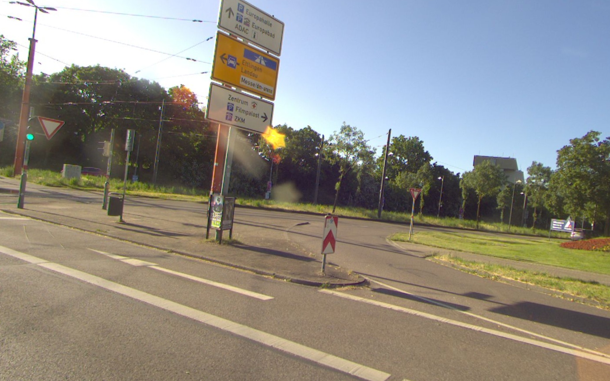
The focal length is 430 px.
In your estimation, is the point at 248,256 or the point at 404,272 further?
the point at 404,272

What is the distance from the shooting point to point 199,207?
2922 cm

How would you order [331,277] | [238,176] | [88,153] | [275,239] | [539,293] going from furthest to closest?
[238,176] > [88,153] > [275,239] > [539,293] > [331,277]

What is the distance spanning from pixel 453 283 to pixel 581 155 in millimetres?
27654

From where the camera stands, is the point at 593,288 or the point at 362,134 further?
the point at 362,134

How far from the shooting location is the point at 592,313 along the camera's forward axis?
28.0 ft

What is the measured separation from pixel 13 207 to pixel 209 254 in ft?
35.2

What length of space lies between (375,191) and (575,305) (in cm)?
7023

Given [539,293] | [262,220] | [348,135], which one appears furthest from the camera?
[348,135]

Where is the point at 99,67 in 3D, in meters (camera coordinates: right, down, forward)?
(-26.42, -15.30, 58.20)

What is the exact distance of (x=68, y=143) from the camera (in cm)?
5813

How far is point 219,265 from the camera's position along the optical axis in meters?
9.21

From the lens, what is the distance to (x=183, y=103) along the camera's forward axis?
64042 mm

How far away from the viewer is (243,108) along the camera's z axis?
11981 millimetres

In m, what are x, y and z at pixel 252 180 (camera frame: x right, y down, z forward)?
(-7.90, -1.48, 66.37)

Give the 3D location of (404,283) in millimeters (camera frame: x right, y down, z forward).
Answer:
(2241, 2008, 9498)

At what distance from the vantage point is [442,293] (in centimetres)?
874

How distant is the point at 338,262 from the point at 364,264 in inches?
32.2

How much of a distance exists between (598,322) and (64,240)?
11.4 meters

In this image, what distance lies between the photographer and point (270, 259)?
33.7 feet

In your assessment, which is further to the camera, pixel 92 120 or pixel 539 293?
pixel 92 120

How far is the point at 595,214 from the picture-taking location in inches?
1469

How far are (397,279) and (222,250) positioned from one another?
4406 millimetres
